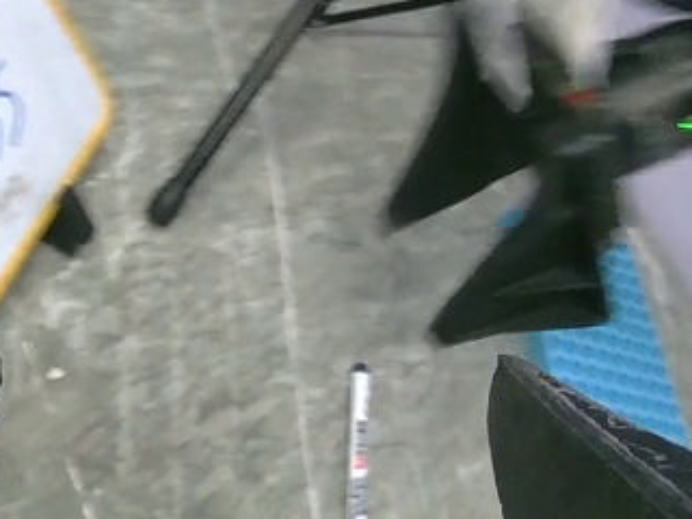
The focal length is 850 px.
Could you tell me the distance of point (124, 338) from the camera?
1.430ft

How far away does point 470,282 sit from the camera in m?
0.37

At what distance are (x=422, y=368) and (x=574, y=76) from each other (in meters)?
0.25

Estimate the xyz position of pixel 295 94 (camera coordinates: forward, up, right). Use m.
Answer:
(0.615, 0.120, -0.037)

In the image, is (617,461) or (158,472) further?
(158,472)

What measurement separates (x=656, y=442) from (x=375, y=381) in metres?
0.42

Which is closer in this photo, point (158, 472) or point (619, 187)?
point (619, 187)

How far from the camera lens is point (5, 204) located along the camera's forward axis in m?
0.39

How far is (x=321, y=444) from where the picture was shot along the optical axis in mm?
473

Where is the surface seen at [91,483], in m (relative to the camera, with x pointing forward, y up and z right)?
(0.388, -0.105, -0.119)

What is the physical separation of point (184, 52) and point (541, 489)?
504mm

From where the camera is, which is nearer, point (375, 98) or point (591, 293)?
point (591, 293)

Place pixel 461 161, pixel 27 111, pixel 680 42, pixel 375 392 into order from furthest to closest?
pixel 375 392 > pixel 461 161 > pixel 27 111 > pixel 680 42

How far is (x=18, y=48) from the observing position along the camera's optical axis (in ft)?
1.34

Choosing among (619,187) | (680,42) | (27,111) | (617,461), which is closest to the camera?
(617,461)

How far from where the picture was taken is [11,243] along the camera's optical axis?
0.39 m

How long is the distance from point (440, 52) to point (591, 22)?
421mm

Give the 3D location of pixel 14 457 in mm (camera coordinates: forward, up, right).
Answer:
(373, -90, -151)

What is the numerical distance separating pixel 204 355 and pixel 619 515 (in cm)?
38.1

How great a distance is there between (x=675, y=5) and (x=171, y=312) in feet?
0.94

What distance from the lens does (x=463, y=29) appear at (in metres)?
0.41

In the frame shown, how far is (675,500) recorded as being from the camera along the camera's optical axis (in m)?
0.09

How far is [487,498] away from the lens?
52.1 cm
